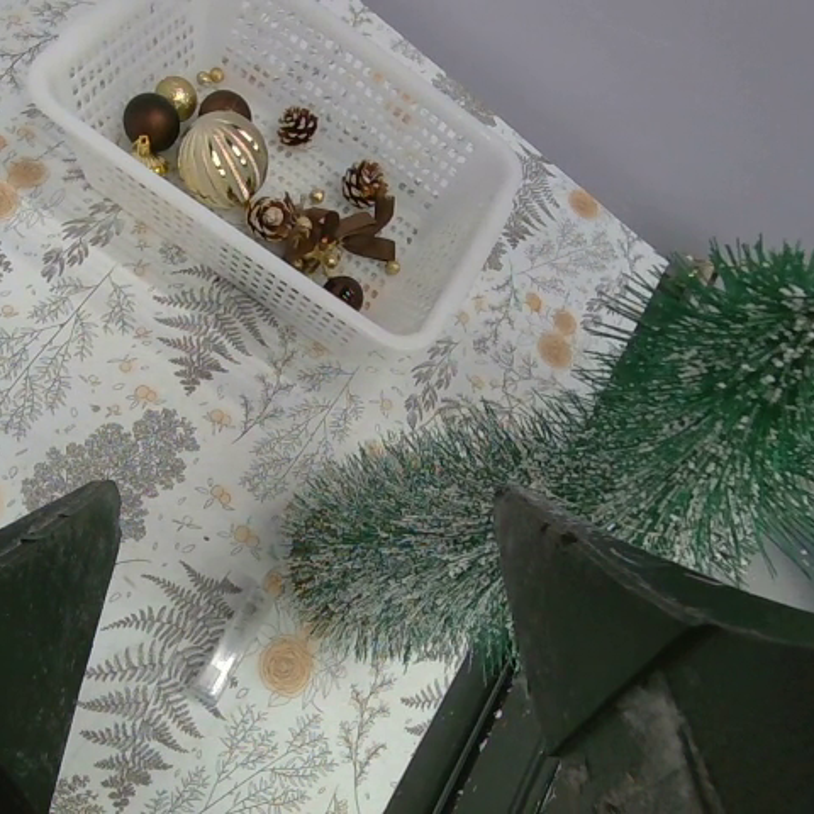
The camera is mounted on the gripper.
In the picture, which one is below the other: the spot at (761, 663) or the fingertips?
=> The spot at (761, 663).
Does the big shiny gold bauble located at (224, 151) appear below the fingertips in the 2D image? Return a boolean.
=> False.
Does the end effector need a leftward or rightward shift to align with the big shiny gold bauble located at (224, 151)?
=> Left.
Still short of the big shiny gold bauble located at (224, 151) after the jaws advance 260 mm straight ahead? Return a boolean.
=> True
